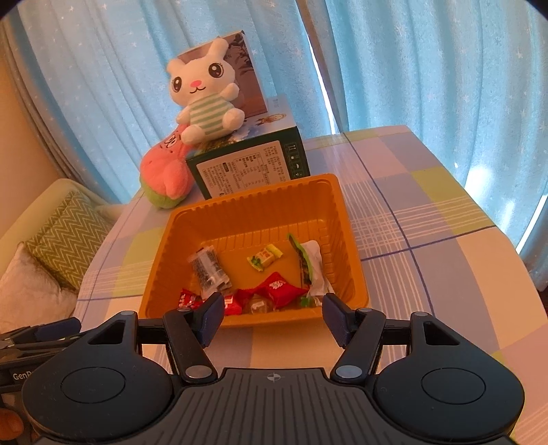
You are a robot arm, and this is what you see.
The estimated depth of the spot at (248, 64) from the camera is 41.3 centimeters.
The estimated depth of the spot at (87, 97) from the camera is 78.0 centimeters.
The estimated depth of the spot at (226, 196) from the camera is 38.9 centimeters.
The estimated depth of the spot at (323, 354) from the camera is 25.8 centimeters.
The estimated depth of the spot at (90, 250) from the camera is 96.1 centimeters.
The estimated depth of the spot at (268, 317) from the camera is 24.1 centimeters.
